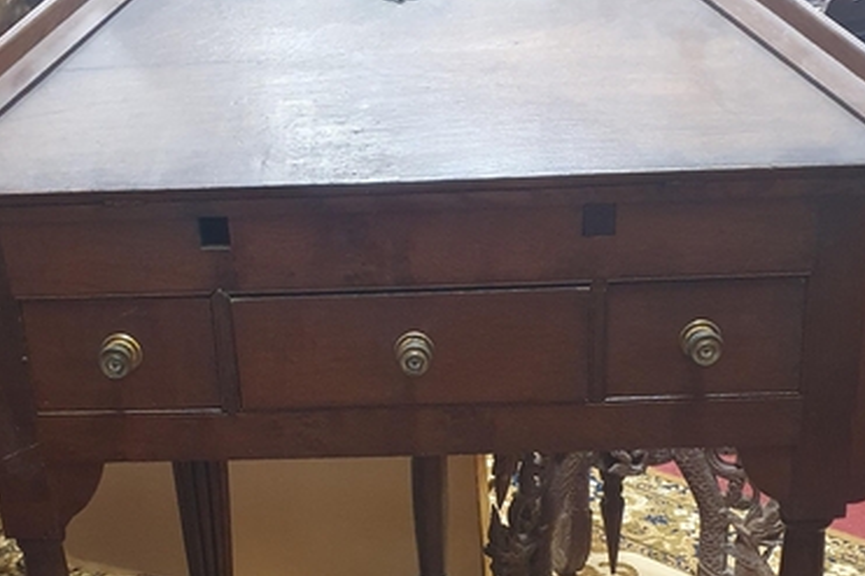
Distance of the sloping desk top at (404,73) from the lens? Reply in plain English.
That's 147 centimeters.
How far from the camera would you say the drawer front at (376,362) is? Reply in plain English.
Roughly 145 centimeters.
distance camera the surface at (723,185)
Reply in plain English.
Close to 138 centimeters.
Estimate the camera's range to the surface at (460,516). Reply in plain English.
Close to 218 centimeters.
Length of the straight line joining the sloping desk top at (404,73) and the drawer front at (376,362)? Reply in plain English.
Looks like 25 centimeters.
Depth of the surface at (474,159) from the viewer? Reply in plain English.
Approximately 138 centimeters.
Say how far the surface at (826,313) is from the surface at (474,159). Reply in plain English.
About 32 centimeters, straight-line.
